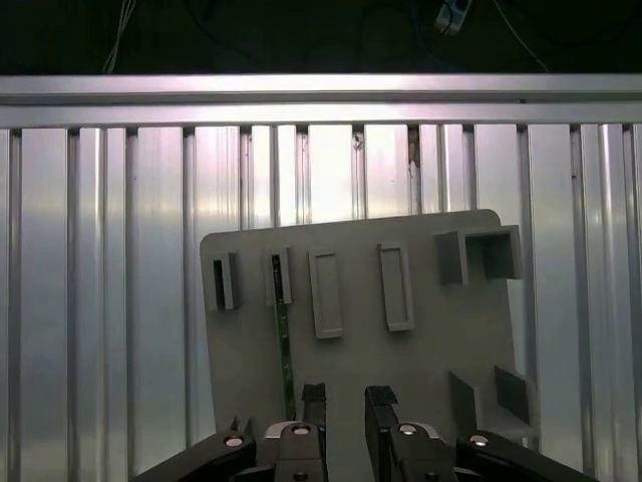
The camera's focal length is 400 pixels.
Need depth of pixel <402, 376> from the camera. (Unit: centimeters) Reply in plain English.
The depth of pixel <402, 376> is 26.7 cm.
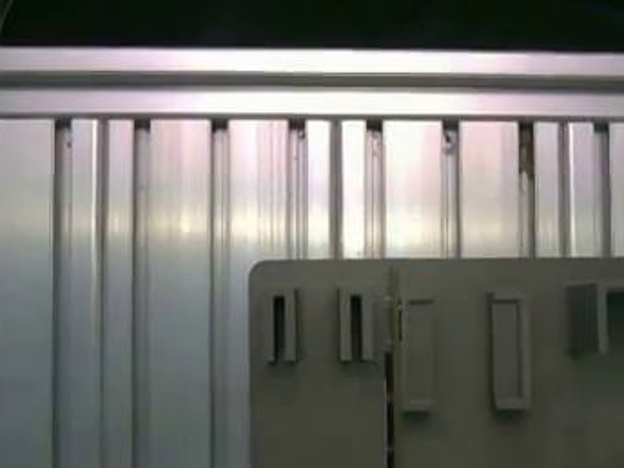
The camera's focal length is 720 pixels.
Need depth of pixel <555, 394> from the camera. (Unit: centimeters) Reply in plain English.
The depth of pixel <555, 394> is 34.9 cm.
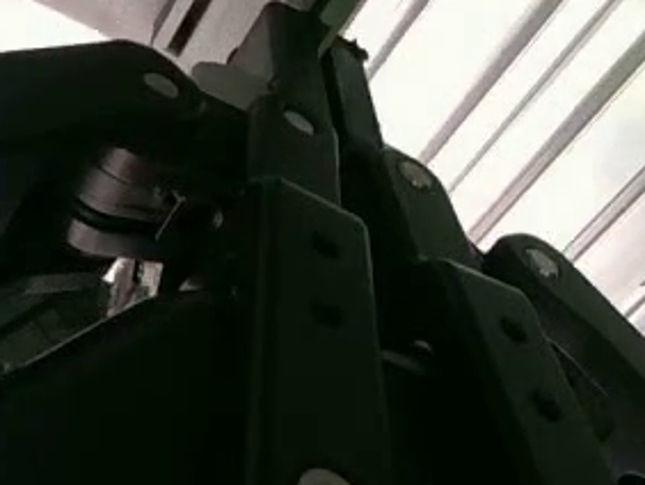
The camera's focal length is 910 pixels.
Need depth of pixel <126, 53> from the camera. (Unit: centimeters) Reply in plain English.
The depth of pixel <126, 53> is 11.5 cm.
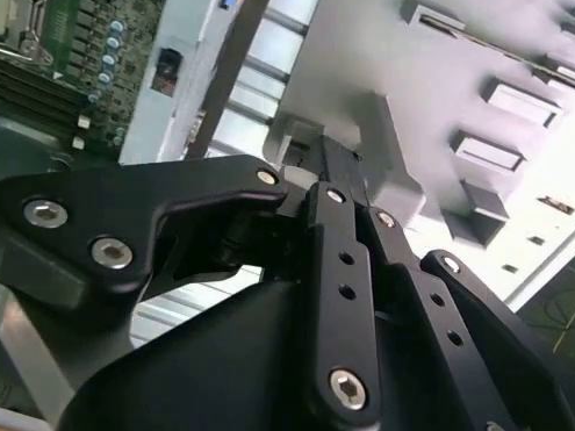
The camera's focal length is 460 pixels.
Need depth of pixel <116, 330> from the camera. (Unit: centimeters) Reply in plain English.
The depth of pixel <116, 330> is 7.7 cm.
